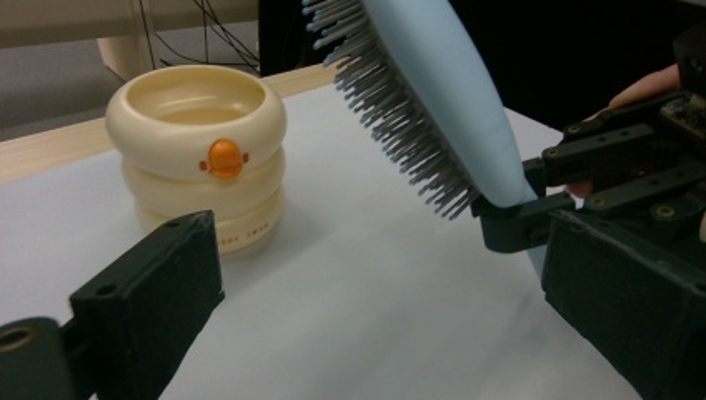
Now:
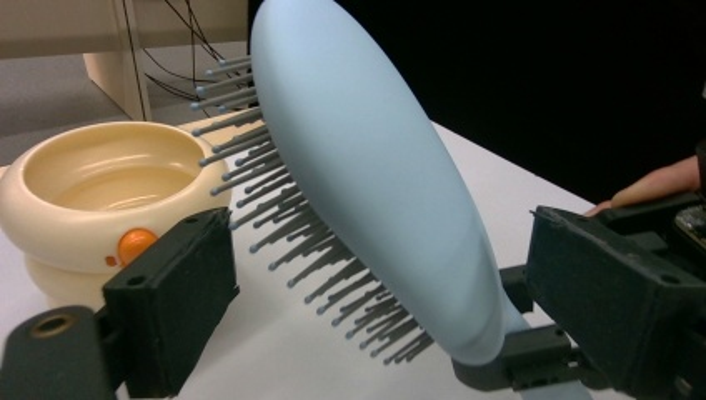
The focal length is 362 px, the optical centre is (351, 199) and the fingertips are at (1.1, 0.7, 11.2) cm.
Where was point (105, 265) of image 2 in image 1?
[199, 170]
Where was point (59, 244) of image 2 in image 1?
[161, 151]
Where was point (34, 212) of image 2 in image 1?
[137, 125]
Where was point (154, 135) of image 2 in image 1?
[218, 78]
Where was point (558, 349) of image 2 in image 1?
[565, 206]
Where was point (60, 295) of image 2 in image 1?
[156, 204]
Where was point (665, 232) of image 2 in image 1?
[653, 122]
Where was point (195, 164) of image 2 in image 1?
[255, 101]
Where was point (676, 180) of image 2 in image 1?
[663, 81]
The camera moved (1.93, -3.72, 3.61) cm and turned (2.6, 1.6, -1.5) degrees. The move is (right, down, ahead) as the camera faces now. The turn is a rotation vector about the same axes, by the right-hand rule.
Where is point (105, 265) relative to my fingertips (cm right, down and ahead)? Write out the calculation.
Same point in image 1: (199, 170)
Lens distortion: small
Without the rotation = (199, 170) rotated by (-2.6, -1.6, 1.5) degrees = (188, 182)
Disparity in x = 188 − 105 = 83 px
Pixels from centre = 188 − 351 = -163 px
Depth = (focal length × move right − pixels from centre × move ahead) ÷ disparity = (362 × 1.93 − (-163) × 3.61) ÷ 83 = (698.66 − (-588.43)) ÷ 83 = 1287.09 ÷ 83 = 15.5 cm
Right of the camera = (x − centre x) × depth ÷ focal length = (105 − 351) × 15.5 ÷ 362 = -10.5 cm
Down from the camera = (y − centre y) × depth ÷ focal length = (265 − 199) × 15.5 ÷ 362 = 2.8 cm
Offset = (right, down, depth) − fingertips = (-10.5, 2.8, 15.5) − (1.1, 0.7, 11.2) = (-11.6, 2.1, 4.3) cm
Would the fingertips close on that exact spot? no
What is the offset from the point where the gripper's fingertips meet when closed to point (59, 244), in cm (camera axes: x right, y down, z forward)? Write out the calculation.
Same point in image 1: (161, 151)
Lens distortion: small
Without the rotation = (161, 151) rotated by (-2.6, -1.6, 1.5) degrees = (150, 162)
Disparity in x = 150 − 59 = 91 px
Pixels from centre = 150 − 351 = -201 px
Depth = (focal length × move right − pixels from centre × move ahead) ÷ disparity = (362 × 1.93 − (-201) × 3.61) ÷ 91 = (698.66 − (-725.61)) ÷ 91 = 1424.27 ÷ 91 = 15.7 cm
Right of the camera ≈ -12.9 cm
Down from the camera ≈ 2.0 cm
Offset = (right, down, depth) − fingertips = (-12.9, 2.0, 15.7) − (1.1, 0.7, 11.2) = (-14.0, 1.3, 4.5) cm
Would the fingertips close on that exact spot? no
